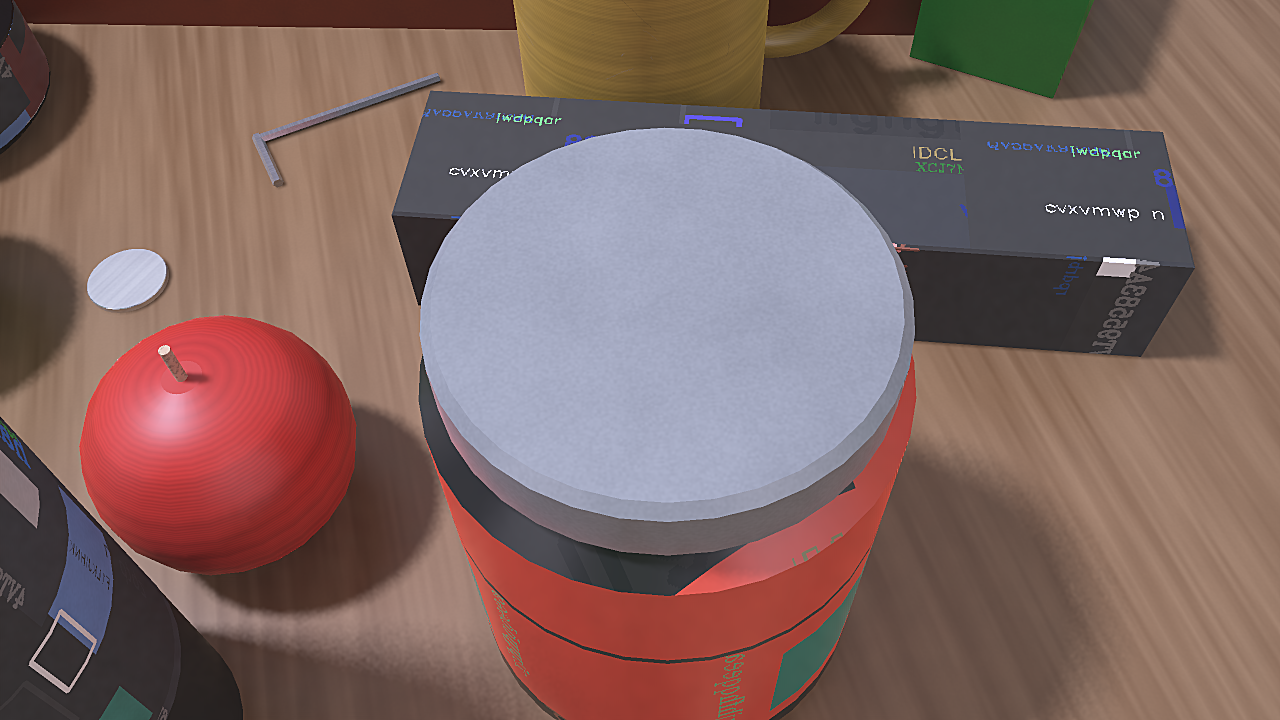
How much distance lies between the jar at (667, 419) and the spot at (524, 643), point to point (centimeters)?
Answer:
7.2
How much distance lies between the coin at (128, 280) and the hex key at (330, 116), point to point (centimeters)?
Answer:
8.4
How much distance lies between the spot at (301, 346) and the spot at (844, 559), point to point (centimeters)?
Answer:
14.0
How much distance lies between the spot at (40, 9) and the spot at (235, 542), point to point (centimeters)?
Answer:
25.6
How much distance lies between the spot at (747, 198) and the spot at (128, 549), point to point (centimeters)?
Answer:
18.8
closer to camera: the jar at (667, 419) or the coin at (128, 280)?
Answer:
jar
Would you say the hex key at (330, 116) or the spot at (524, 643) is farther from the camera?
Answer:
hex key at (330, 116)
